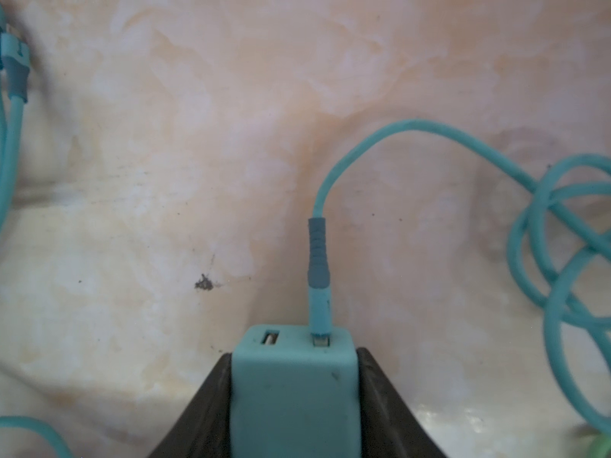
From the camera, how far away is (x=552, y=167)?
0.094 meters

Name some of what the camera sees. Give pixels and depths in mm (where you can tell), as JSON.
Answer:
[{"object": "teal plug", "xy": [293, 396], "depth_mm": 76}, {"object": "teal cable", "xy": [414, 127]}]

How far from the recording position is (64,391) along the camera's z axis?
0.384 feet

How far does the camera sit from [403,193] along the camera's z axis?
100mm

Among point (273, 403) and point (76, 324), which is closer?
point (273, 403)

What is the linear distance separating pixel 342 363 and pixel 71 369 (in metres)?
0.127

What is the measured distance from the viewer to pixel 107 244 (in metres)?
0.112

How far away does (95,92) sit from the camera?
0.361ft

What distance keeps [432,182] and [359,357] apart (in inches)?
2.57

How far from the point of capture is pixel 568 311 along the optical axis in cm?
9.3

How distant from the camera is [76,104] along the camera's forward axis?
111 mm

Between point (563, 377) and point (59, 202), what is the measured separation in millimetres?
213

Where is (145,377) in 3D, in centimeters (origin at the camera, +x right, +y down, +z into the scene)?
(-7.1, 6.1, 11.3)

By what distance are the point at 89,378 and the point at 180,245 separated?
73 mm

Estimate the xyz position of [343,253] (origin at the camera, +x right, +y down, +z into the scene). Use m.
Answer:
(0.015, 0.009, 0.103)

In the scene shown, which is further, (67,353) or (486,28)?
(67,353)

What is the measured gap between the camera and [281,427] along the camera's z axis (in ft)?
0.250
